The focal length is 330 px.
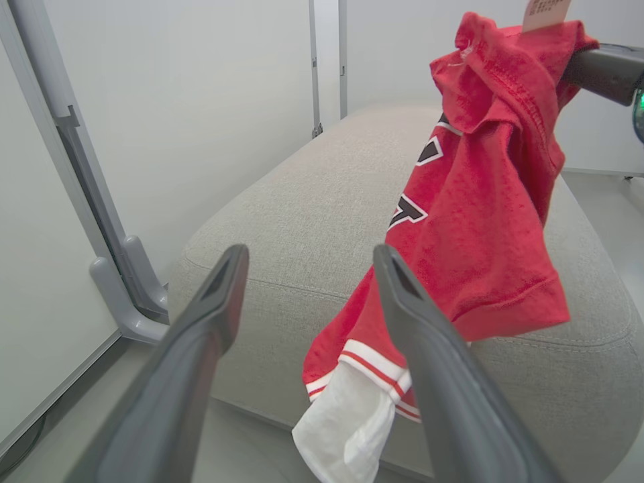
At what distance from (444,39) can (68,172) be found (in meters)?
1.182

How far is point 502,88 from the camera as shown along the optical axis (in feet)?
0.508

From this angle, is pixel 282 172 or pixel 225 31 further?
pixel 225 31

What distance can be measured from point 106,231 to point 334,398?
0.591 metres

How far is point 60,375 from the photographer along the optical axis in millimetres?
554

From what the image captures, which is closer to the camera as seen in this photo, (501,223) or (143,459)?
(143,459)

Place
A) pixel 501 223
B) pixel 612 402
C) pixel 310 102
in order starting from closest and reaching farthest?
pixel 501 223 < pixel 612 402 < pixel 310 102

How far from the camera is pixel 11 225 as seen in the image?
1.481 feet

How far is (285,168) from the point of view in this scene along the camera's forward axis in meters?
0.613

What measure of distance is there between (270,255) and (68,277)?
0.409m

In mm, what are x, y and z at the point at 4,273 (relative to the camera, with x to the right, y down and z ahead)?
(-461, 47, 452)

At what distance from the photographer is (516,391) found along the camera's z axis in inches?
11.08

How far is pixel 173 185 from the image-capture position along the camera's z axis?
74.2 cm

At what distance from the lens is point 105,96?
0.553 meters

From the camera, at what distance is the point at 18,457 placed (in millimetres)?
521

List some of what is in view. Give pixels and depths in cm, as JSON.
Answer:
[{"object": "garment", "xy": [481, 221], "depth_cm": 16.0}]

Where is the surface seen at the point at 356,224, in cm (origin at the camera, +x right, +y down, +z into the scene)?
(4.3, -2.2, 40.3)

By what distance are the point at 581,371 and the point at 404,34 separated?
1.229 m
